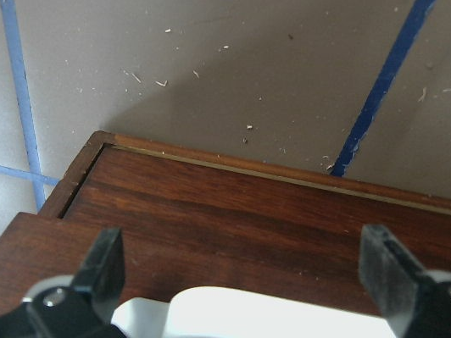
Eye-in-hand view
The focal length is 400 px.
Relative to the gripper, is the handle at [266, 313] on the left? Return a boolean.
False
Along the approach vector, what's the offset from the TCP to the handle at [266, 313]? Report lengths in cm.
About 0.8cm
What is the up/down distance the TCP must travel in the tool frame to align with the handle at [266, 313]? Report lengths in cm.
4.4cm down
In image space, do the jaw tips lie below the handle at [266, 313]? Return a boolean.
False
